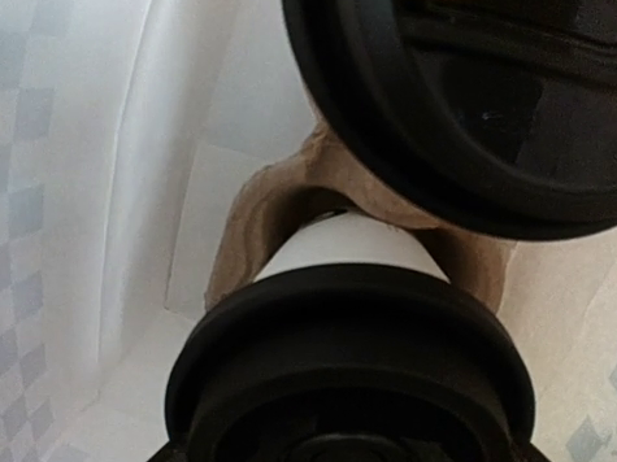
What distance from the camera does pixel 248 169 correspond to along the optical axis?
0.192 m

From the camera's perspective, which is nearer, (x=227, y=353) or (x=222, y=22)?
(x=227, y=353)

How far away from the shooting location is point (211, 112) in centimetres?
18.7

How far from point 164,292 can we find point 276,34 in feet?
0.453

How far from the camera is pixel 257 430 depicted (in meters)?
0.072

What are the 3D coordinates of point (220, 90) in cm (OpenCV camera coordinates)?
(-4.0, -6.2, 18.4)

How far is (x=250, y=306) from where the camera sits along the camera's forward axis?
7.8 centimetres

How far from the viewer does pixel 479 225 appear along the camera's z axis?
65 millimetres

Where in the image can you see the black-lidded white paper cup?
(352,253)

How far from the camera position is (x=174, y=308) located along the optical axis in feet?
0.723

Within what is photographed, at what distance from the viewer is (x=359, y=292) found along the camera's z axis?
0.249 ft

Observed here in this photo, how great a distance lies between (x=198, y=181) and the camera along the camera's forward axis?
19.8 centimetres

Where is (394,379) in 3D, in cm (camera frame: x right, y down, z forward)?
(1.3, 2.4, 6.6)

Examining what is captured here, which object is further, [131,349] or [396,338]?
[131,349]

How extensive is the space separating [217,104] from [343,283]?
136mm

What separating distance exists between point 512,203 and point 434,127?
0.055 ft

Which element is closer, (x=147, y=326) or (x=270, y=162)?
(x=270, y=162)

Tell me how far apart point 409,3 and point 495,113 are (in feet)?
0.064
